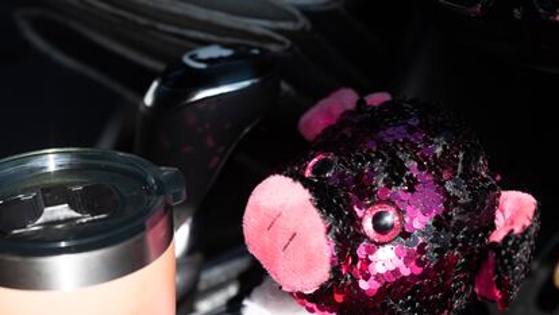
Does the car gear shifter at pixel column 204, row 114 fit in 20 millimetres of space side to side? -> No.
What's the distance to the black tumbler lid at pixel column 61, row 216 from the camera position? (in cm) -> It's 57.9 centimetres away.
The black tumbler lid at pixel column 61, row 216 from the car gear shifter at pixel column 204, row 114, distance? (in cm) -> approx 18.6 centimetres
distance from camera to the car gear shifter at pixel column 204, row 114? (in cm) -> About 75.1 centimetres from the camera.
